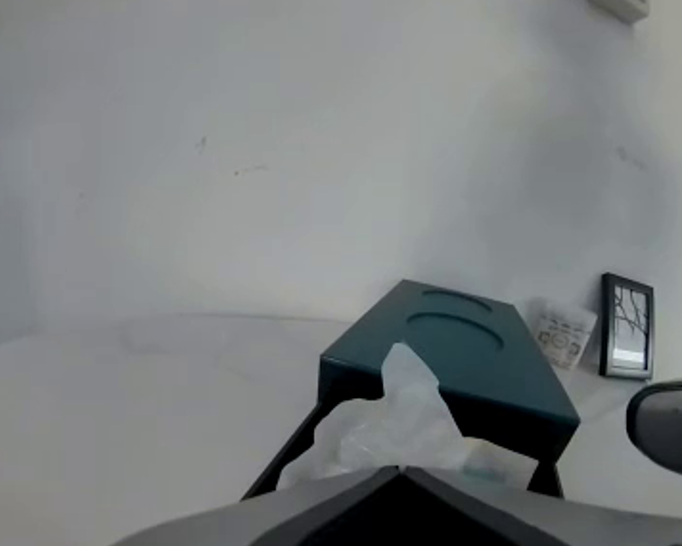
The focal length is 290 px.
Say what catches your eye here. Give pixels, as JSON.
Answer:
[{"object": "black open box", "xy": [292, 456]}]

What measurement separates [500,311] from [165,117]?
0.488 m

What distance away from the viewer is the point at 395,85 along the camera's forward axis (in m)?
0.321

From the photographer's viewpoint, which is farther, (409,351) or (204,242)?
(204,242)

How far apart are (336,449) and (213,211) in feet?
1.149

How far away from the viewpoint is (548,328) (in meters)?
0.311

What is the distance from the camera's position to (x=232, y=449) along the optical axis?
186mm

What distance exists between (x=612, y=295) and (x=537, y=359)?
0.278 meters

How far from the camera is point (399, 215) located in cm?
34.7

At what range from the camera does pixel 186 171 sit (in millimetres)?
373

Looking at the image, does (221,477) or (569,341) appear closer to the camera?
(221,477)

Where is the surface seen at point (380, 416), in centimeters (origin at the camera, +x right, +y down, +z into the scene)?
(1.5, 6.1, 11.2)

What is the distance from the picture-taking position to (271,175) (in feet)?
1.181

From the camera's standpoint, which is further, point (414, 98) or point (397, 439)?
point (414, 98)

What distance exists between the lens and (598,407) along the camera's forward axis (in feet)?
0.738

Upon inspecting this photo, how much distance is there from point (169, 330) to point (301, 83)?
1.127 ft

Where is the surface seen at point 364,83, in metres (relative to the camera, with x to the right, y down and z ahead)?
(0.020, -0.226, 0.325)

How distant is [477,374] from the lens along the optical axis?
0.143 meters
